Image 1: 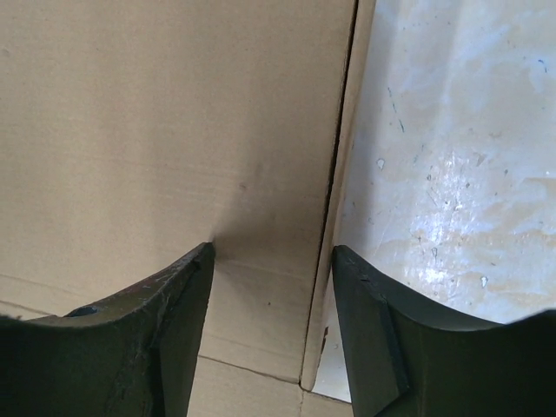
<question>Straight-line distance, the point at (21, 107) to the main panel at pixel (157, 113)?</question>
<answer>7 centimetres.</answer>
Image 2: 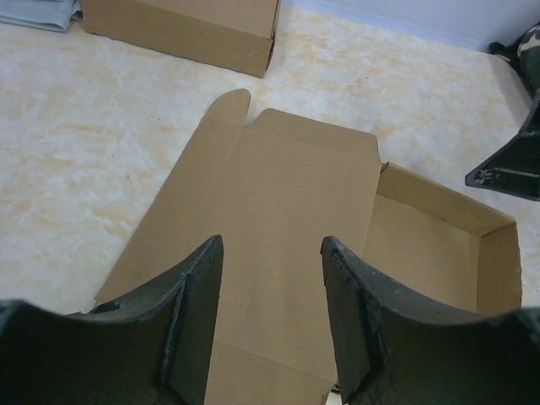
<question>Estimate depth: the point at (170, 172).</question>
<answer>39 centimetres.</answer>
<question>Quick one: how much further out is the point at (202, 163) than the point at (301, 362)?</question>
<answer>11 centimetres.</answer>
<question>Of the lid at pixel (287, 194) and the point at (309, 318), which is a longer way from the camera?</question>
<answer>The lid at pixel (287, 194).</answer>
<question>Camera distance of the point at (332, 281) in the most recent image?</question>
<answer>12 centimetres.</answer>
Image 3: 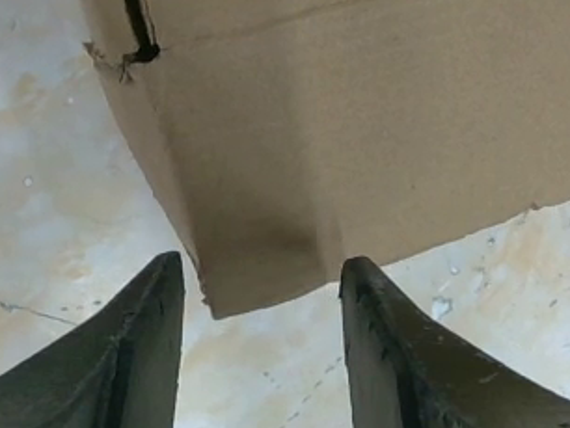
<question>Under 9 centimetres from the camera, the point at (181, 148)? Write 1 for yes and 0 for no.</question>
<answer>0</answer>
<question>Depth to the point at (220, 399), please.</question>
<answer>23 centimetres.</answer>
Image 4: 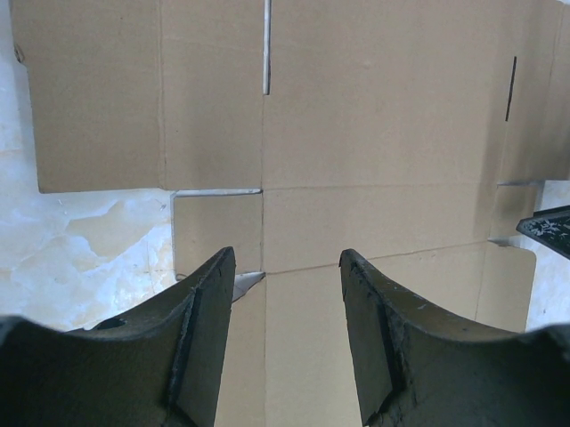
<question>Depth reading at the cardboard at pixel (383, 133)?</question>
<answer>27 centimetres.</answer>
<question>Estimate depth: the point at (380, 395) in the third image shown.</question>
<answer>10 centimetres.</answer>
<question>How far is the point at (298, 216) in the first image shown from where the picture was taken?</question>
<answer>15 centimetres.</answer>
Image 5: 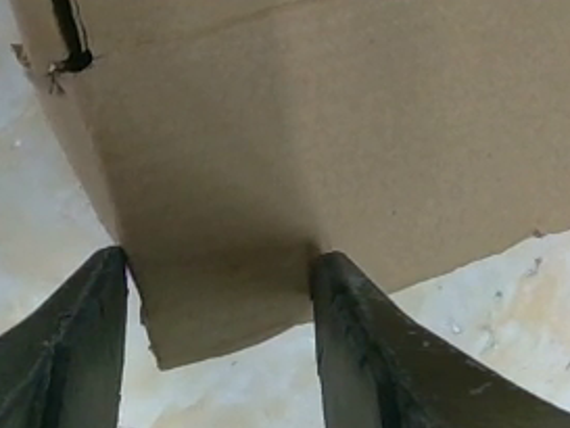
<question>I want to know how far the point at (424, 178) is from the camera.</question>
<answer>16 centimetres.</answer>
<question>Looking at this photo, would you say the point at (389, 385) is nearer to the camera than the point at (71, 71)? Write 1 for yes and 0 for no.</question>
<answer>1</answer>
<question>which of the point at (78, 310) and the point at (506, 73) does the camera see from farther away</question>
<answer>The point at (506, 73).</answer>
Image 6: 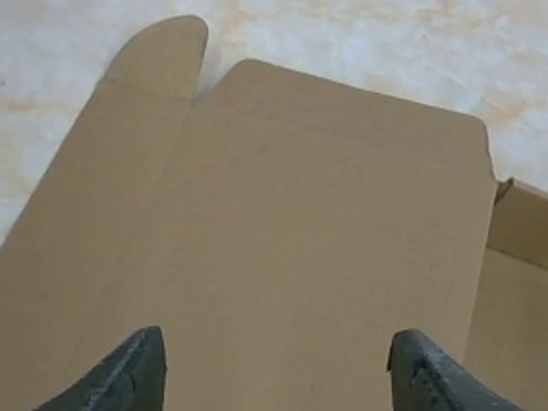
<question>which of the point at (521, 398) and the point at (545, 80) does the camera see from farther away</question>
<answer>The point at (545, 80).</answer>
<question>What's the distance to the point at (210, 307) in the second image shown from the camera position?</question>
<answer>12 centimetres.</answer>
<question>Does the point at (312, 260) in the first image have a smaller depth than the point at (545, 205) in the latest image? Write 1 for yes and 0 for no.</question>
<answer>1</answer>
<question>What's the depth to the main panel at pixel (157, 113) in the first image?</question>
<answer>15 centimetres.</answer>
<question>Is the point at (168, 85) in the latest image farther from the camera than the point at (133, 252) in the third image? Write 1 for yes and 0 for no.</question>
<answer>1</answer>
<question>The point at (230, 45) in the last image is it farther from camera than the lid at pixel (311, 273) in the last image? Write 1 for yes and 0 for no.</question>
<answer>1</answer>
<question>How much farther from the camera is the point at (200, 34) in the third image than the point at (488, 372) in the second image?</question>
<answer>10 centimetres.</answer>
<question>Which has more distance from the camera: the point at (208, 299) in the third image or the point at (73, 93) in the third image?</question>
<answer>The point at (73, 93) in the third image.</answer>
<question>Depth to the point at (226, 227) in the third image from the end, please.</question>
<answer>23 centimetres.</answer>
